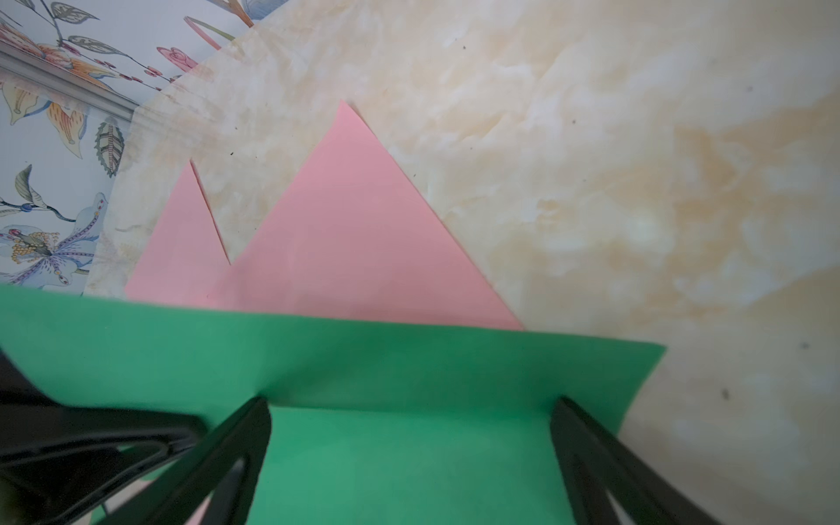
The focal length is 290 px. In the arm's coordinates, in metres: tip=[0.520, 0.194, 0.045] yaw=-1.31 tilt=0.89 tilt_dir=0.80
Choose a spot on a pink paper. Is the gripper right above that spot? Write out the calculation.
Pink paper: pixel (182, 263)
Where the gripper would land: (450, 403)
Error right in the image ≈ -0.288 m
Error up in the image ≈ 0.089 m
Image right, in the arm's axes = (cos(yaw), sin(yaw)) = (cos(-1.31), sin(-1.31)) = (0.258, -0.966)
Image up, in the arm's axes = (-sin(yaw), cos(yaw)) = (0.966, 0.258)
Move = error right × image right + error up × image up = -0.288 × (0.258, -0.966) + 0.089 × (0.966, 0.258) = (0.012, 0.301) m
Goal = tip + move = (0.520, 0.194) + (0.012, 0.301) = (0.532, 0.495) m
Distance to move = √(0.012² + 0.301²) = 0.301 m
Lined up (within 0.02 m)? 0.301 ≥ 0.02, so no
